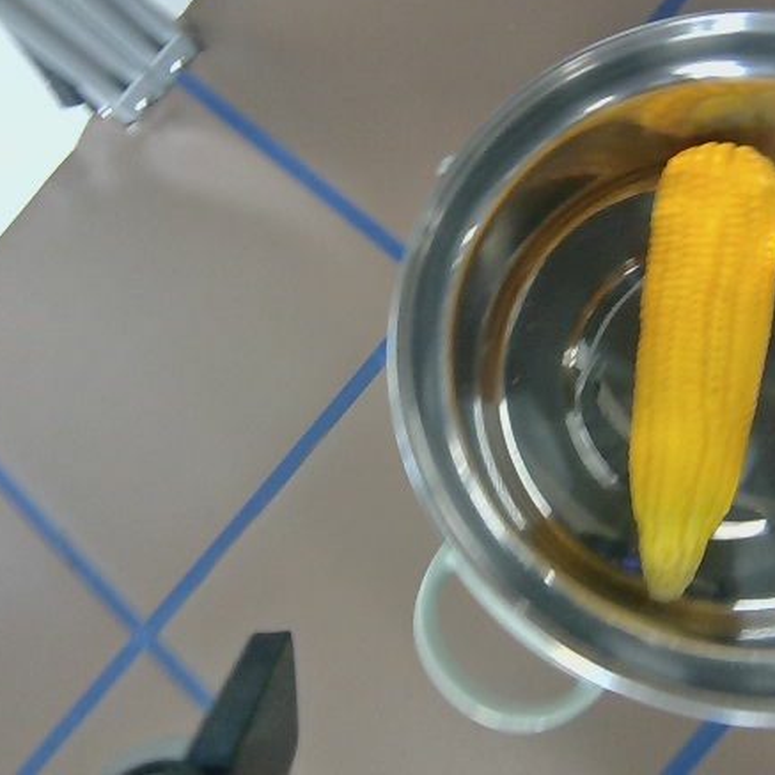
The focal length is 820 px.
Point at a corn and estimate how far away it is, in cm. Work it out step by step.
Position in the image: (720, 197)
Edge pixels: (670, 597), (728, 143)
Span in the image = √((728 − 670)² + (597 − 143)²) = 458 px
Real span ≈ 17.4 cm
Distance = focal length × real span / span in the image = 820 × 17.4 / 458 = 31.2 cm
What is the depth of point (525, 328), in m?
0.360
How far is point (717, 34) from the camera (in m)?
0.274
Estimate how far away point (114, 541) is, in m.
0.429
